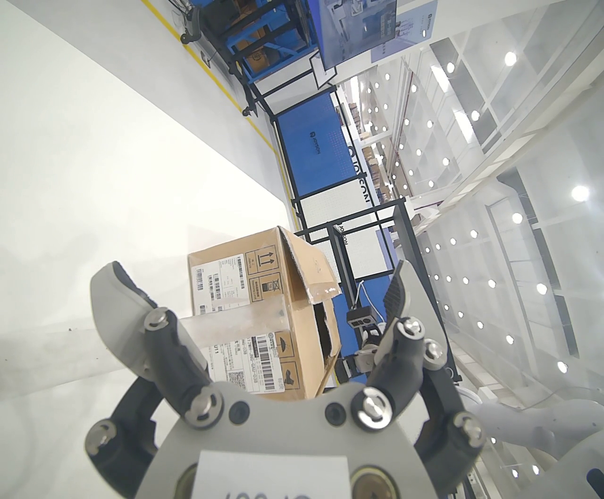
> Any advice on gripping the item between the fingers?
Grip it gently on its sturdy sides and avoid pulling on the loose flaps, since it could crush or tear.
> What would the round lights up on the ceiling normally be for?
They light up the indoor space so people and cameras can see.
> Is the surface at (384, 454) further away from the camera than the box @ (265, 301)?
No.
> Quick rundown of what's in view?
A gripper with two fingers, a taped cardboard box with labels, blue panels, black framing, a yellow floor line and lots of ceiling lights.
